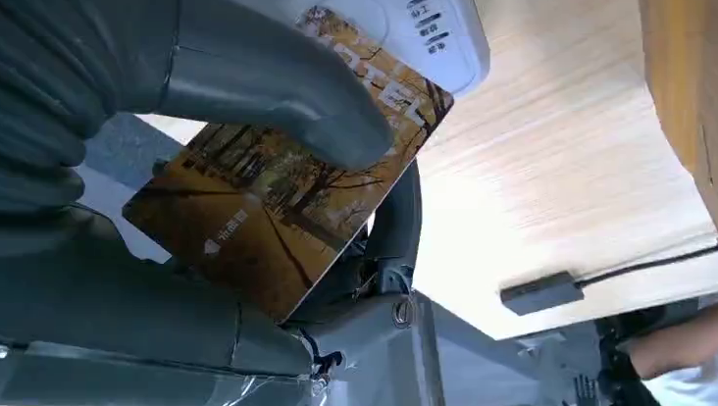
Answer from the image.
### Which is closer to where the photo was taken from, the surface at column 514, row 114 or the surface at column 304, row 279?
surface at column 304, row 279

### Which is closer to where the photo was taken from, the surface at column 454, row 183 or the surface at column 371, row 202?
surface at column 371, row 202

### Which is closer to where the photo was taken from, the surface at column 548, row 136 or the surface at column 217, row 235?
surface at column 217, row 235

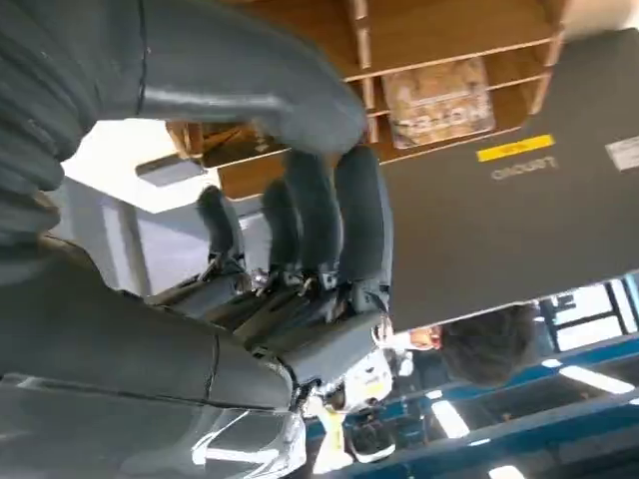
### Which is closer to where the photo was taken from, the surface at column 423, row 109 or the surface at column 436, row 248?
surface at column 423, row 109

### Which is closer to where the photo was taken from, the surface at column 499, row 149 or the surface at column 113, row 154?
surface at column 499, row 149

### Which is closer to where the photo was taken from, the surface at column 165, row 152 or the surface at column 448, row 67?
surface at column 448, row 67

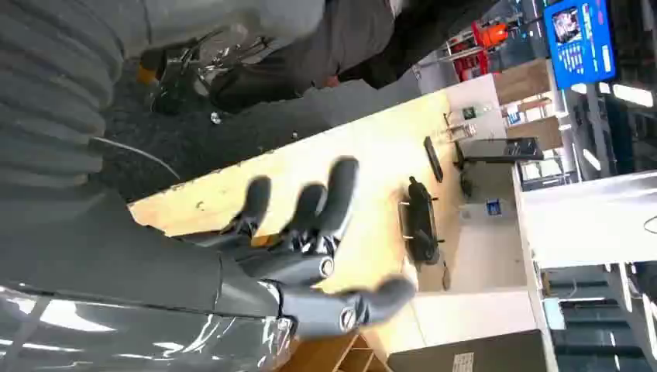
### Which is closer to where the photo was taken from, the surface at column 465, row 356 or the surface at column 464, row 209?
surface at column 465, row 356

### Which is closer to where the photo was taken from, the surface at column 552, row 314 or the surface at column 206, row 187?
surface at column 206, row 187

### Which is closer to where the photo was taken from, the surface at column 355, row 354 or the surface at column 478, row 343?
surface at column 355, row 354

